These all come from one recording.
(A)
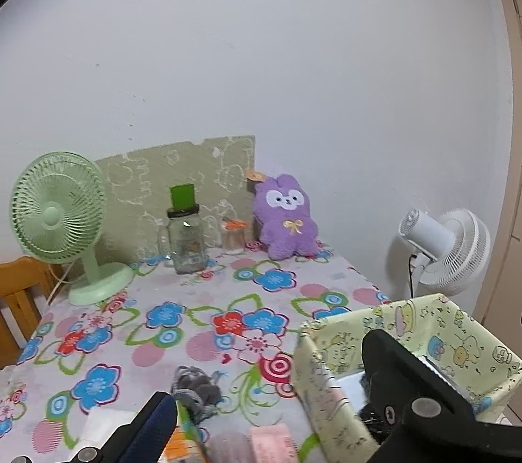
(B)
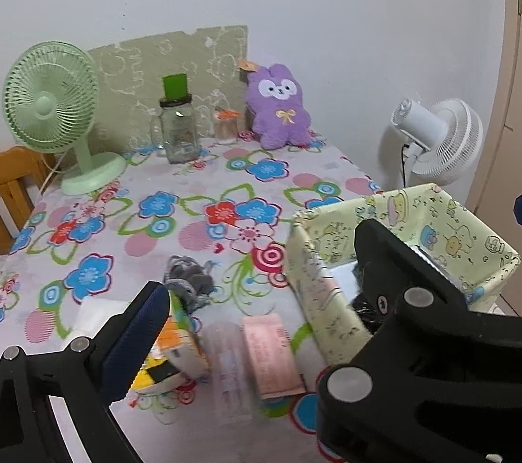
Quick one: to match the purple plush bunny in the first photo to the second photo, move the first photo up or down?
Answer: up
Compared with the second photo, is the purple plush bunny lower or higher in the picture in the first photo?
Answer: lower
